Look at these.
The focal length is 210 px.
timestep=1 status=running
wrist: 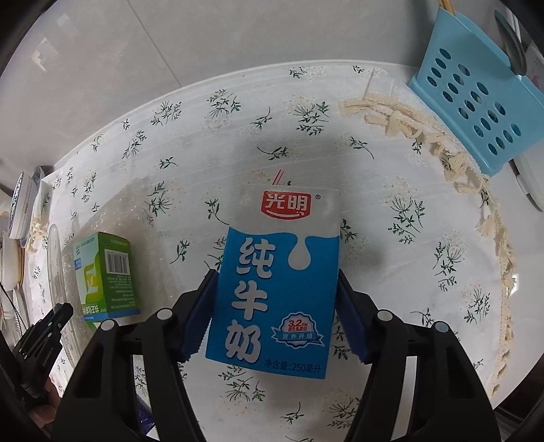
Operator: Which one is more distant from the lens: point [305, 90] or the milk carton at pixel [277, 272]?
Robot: That would be point [305, 90].
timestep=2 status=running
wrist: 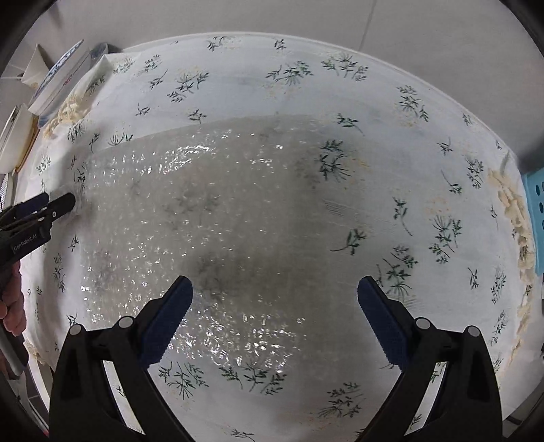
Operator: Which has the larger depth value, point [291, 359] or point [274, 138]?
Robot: Point [274, 138] is more distant.
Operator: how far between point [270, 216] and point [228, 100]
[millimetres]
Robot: Approximately 111 mm.
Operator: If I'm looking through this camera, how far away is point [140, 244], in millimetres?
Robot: The camera is 138 mm from point [140, 244].
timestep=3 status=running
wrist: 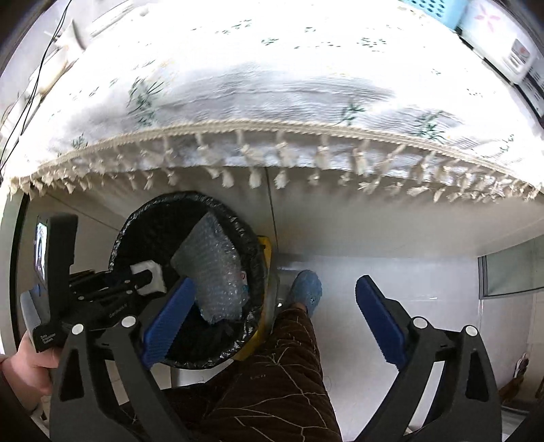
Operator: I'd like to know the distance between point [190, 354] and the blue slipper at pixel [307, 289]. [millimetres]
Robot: The distance is about 638 mm.
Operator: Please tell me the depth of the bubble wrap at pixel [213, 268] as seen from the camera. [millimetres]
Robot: Maybe 356 mm.
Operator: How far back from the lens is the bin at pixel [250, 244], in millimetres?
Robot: About 281 mm from the camera.
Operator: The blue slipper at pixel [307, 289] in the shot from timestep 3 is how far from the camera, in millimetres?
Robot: Roughly 838 mm from the viewpoint.
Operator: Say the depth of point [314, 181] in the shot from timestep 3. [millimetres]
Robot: Roughly 199 mm from the viewpoint.
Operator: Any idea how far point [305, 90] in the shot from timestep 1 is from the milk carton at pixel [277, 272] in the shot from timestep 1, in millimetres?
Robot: approx 193 mm
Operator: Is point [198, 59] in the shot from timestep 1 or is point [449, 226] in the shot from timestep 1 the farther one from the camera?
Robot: Point [198, 59] in the shot from timestep 1, it's more distant.
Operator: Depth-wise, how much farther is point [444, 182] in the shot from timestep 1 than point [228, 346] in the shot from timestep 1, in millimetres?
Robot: Roughly 66 mm farther from the camera.
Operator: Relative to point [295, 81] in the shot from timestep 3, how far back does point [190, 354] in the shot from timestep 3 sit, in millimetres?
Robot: Point [190, 354] in the shot from timestep 3 sits 162 mm further back.
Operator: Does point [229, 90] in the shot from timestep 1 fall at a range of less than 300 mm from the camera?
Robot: yes
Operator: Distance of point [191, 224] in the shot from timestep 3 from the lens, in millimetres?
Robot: It's 374 mm away.
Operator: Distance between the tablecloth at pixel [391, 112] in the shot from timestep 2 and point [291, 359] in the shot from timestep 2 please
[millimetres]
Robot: Estimated: 220 mm.
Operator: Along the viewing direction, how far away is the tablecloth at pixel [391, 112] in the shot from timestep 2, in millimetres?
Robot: Somewhere near 154 mm.
